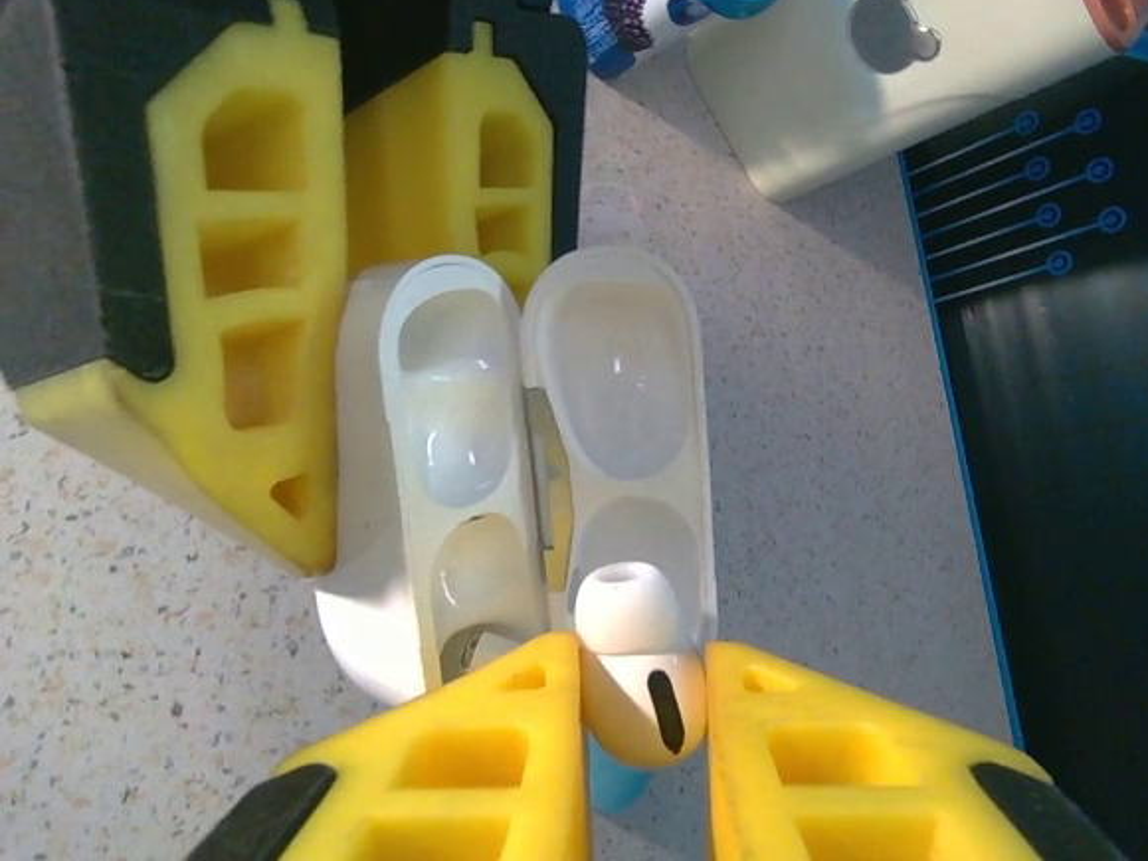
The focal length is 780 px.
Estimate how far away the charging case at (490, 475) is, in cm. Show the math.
Actual size ~ 4.5 cm
Edge pixels: (338, 484), (708, 464)
Size in pixels = sqrt((708 - 338)**2 + (484 - 464)**2) = 371 px
Distance from the camera = focal length * actual size / size in pixels = 780 * 4.5 / 371 = 9.5 cm
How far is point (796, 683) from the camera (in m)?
0.078
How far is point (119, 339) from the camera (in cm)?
7.0
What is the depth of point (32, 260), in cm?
7.3
